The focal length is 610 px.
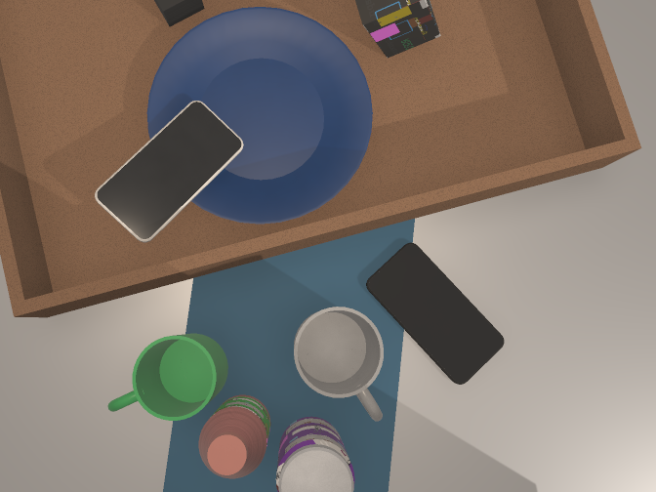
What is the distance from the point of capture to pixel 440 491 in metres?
0.612

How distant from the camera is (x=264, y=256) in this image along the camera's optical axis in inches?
23.87

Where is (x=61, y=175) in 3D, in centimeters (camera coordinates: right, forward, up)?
(-27.7, 62.7, 7.3)

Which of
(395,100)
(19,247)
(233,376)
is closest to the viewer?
(19,247)

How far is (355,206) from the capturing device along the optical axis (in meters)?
0.640

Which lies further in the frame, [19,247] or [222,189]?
[222,189]

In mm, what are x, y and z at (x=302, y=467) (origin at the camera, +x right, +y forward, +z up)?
(-20, 467, -169)

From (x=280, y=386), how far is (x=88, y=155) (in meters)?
0.311

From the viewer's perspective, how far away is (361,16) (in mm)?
567

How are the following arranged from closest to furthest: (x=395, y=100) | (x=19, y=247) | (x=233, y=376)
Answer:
(x=19, y=247), (x=233, y=376), (x=395, y=100)

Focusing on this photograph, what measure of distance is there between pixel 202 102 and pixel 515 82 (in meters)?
0.335

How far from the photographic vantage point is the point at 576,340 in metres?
0.639

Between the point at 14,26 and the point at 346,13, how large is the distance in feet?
1.169

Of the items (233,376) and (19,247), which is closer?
(19,247)

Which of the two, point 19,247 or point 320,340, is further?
point 320,340

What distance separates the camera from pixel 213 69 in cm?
64.3

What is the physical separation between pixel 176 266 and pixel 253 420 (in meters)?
0.154

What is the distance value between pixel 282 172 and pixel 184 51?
0.531 ft

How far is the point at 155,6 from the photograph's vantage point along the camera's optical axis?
25.79 inches

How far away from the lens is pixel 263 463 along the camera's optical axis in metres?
0.605

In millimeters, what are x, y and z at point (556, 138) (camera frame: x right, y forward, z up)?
(244, 662, 115)

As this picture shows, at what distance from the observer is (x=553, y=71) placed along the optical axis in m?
0.672

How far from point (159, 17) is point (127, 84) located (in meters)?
0.082
